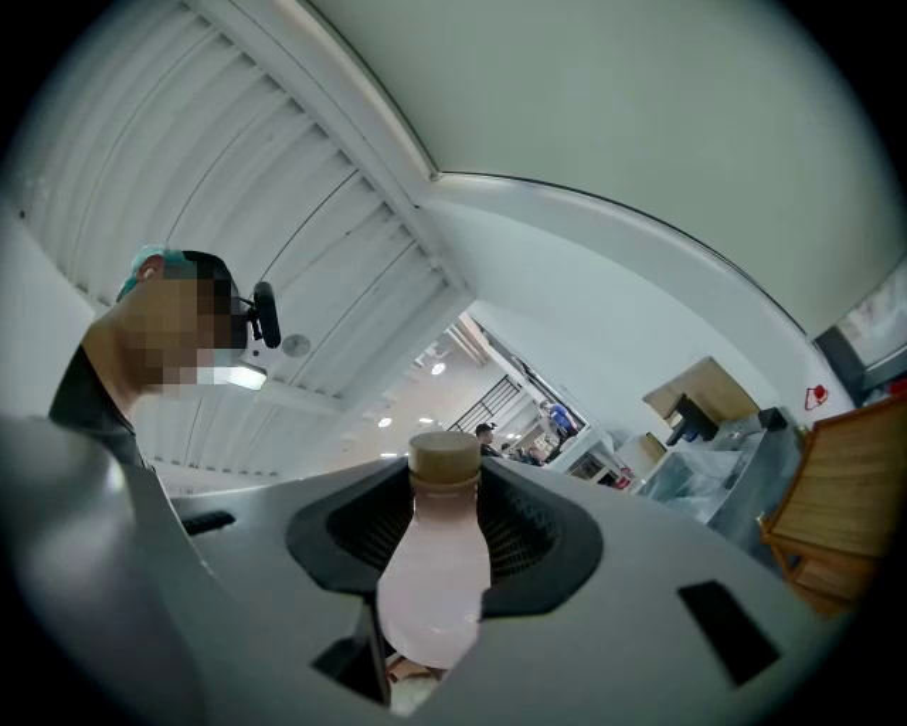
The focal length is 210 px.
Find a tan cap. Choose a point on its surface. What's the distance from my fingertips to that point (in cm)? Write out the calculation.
Where the fingertips would meet: pixel (438, 457), depth ≈ 10.7 cm
Tan cap: pixel (444, 454), depth ≈ 8.3 cm
Ahead = object depth - fingertip depth = 8.3 - 10.7 = -2.4 cm
Right of the fingertips ≈ 0.4 cm
Down from the fingertips ≈ -1.3 cm
Total distance = √(ahead² + right² + down²) = √((-2.4)² + 0.4² + (-1.3)²) = 2.8 cm
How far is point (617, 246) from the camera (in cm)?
49.1
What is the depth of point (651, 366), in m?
0.676
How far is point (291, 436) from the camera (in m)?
2.309
